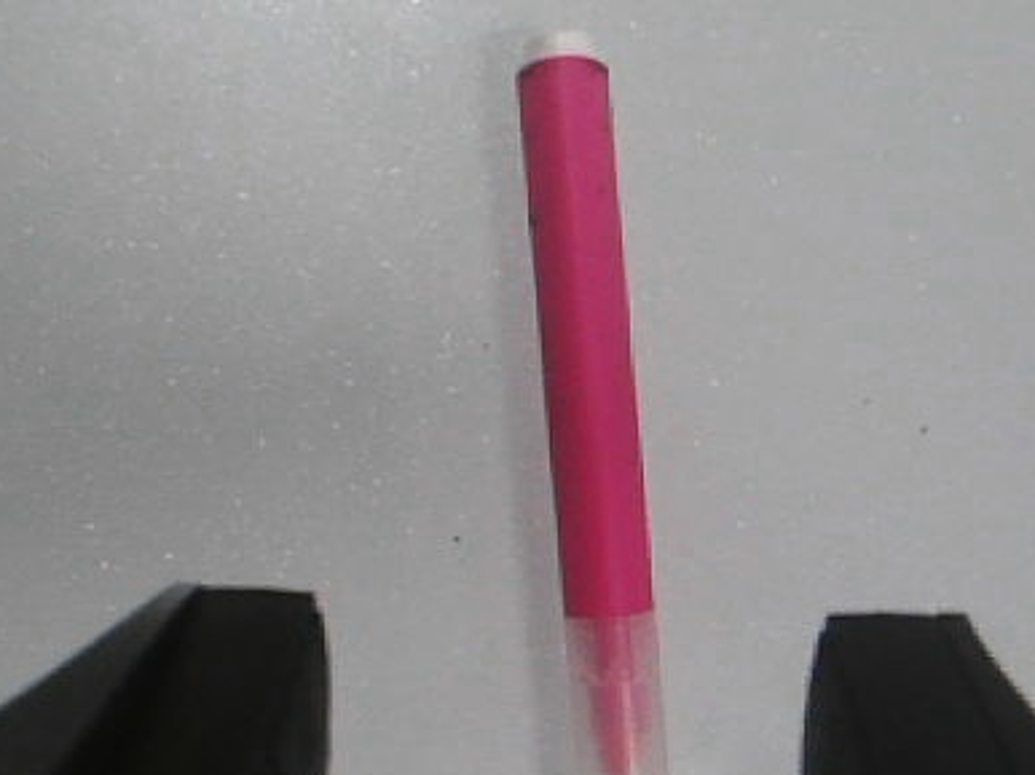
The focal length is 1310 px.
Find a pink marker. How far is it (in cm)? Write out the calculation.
Pixel: (572, 215)
Edges: (551, 442), (639, 435)
Span in the image = √((639 − 551)² + (442 − 435)²) = 88 px
Physical span ≈ 1.5 cm
Distance = focal length × physical span ÷ span in the image = 1310 × 1.5 ÷ 88 = 22.3 cm
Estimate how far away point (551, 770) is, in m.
0.222
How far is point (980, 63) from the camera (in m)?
0.240
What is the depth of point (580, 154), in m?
0.216
